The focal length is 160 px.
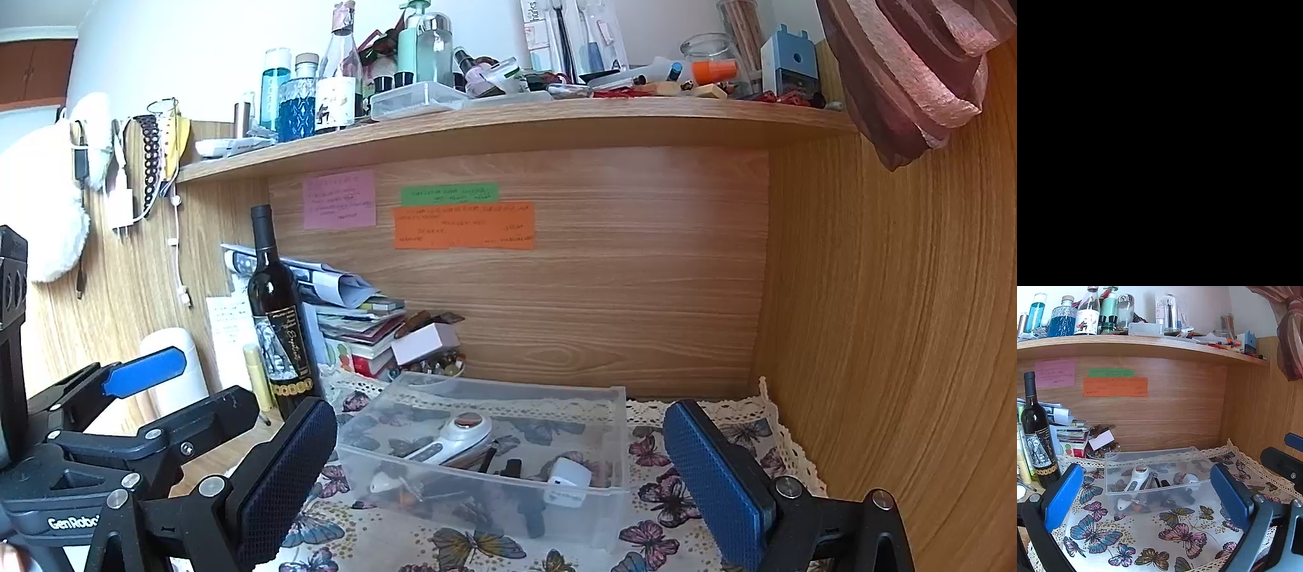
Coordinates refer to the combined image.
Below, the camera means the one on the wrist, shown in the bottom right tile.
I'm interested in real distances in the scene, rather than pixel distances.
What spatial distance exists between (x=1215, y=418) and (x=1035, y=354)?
65.7 cm

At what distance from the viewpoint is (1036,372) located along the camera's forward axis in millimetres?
361

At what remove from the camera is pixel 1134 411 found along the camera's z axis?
509 millimetres

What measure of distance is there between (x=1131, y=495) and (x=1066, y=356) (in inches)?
16.76

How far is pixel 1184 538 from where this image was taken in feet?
0.781

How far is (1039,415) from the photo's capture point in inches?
10.53

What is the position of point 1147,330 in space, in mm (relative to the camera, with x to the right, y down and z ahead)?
(-19, -167, 230)

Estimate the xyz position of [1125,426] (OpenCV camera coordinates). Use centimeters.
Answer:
(-11.6, -0.9, 51.6)

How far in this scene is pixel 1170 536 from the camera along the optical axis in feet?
0.797

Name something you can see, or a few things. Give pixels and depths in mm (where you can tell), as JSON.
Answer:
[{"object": "clear plastic bin", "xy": [1155, 480]}, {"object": "shelf", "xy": [1121, 345], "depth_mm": 258}, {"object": "butterfly-print cloth", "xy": [1147, 534], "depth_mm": 245}, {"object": "dark wine bottle", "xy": [1037, 434], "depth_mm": 262}]

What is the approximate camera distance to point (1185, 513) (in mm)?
298

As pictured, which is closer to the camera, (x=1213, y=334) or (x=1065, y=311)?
(x=1065, y=311)

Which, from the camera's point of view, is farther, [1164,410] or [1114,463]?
[1164,410]

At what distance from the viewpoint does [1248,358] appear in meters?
0.323

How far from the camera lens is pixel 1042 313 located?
237mm

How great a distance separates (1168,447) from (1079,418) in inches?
13.18

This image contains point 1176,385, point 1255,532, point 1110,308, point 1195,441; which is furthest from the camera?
point 1195,441

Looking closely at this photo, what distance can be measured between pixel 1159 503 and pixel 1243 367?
0.495 metres
